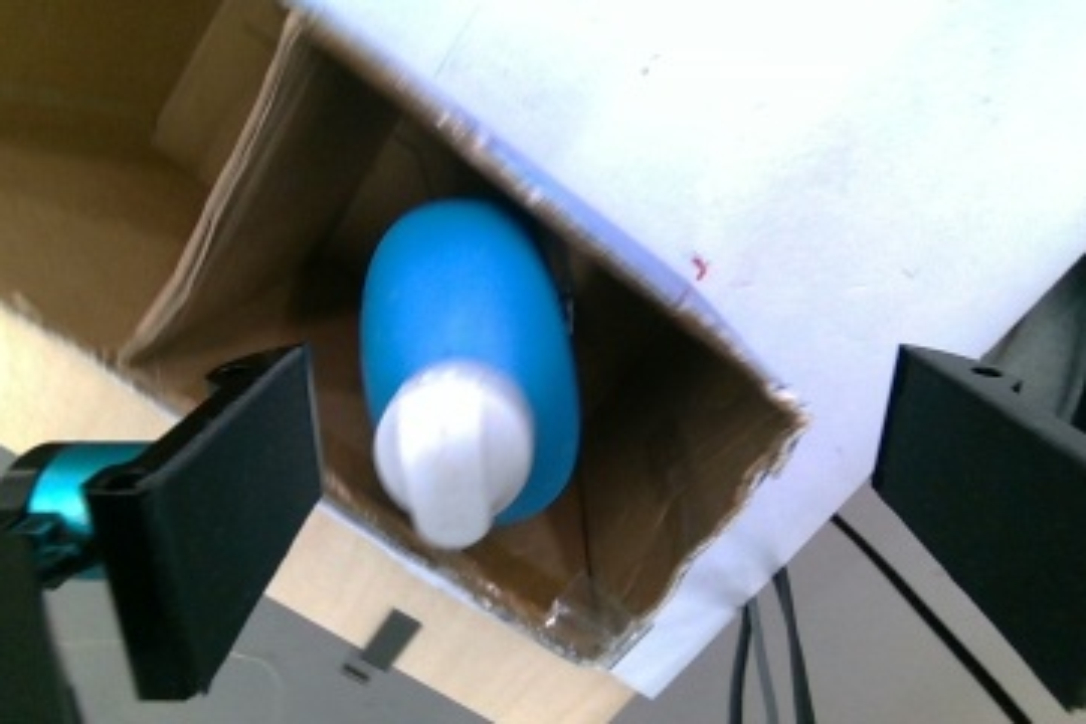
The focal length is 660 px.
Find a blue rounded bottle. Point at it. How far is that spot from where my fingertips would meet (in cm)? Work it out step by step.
Where the fingertips would meet: at (596, 405), depth ~ 11.4 cm
Blue rounded bottle: at (466, 339), depth ~ 14.9 cm
Ahead = object depth - fingertip depth = 14.9 - 11.4 = 3.5 cm
Right of the fingertips ~ -2.6 cm
Down from the fingertips ~ -1.3 cm
Distance = sqrt(ahead**2 + right**2 + down**2) = sqrt(3.5**2 + (-2.6)**2 + (-1.3)**2) = 4.5 cm
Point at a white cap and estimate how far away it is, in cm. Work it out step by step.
Position in the image: (454, 450)
Opposite edges: (399, 505), (516, 388)
Span in the image = sqrt((516 - 399)**2 + (505 - 388)**2) = 165 px
Real span ~ 3.5 cm
Depth = focal length * real span / span in the image = 660 * 3.5 / 165 = 14.0 cm
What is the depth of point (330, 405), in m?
0.208
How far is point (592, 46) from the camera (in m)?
0.289
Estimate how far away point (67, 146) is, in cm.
24.2
